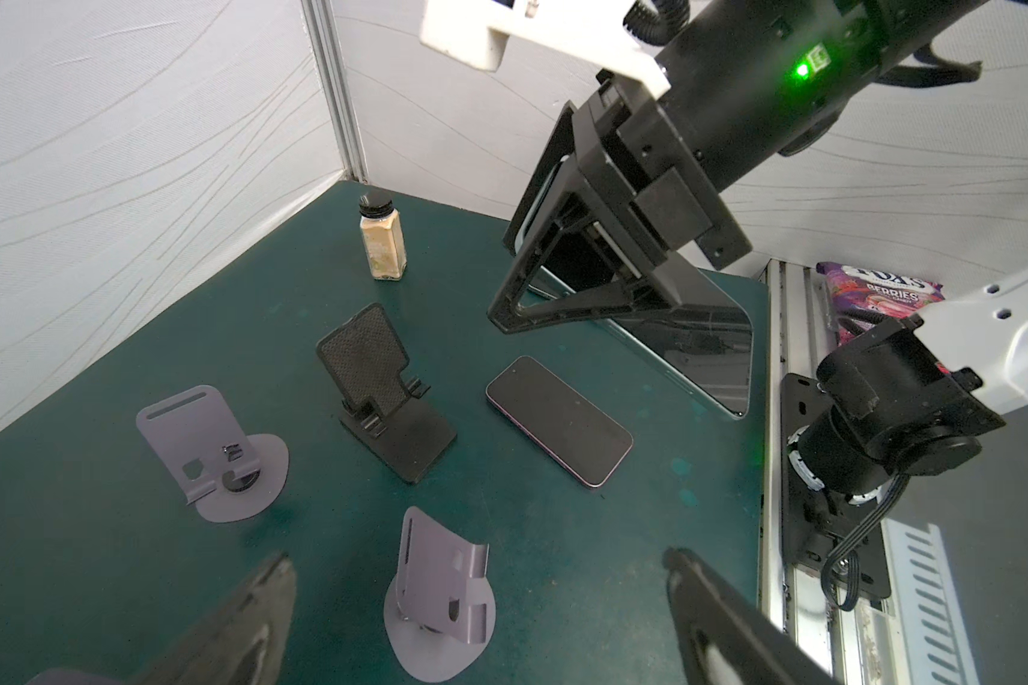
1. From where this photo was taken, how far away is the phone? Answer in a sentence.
In camera coordinates, the phone has a depth of 414mm.
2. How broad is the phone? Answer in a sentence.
Width-wise, the phone comes in at 69mm.
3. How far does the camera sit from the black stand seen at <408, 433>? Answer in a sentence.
The camera depth at the black stand seen at <408, 433> is 406mm.
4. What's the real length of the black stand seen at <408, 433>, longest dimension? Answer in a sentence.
The longest measurement of the black stand seen at <408, 433> is around 151mm.
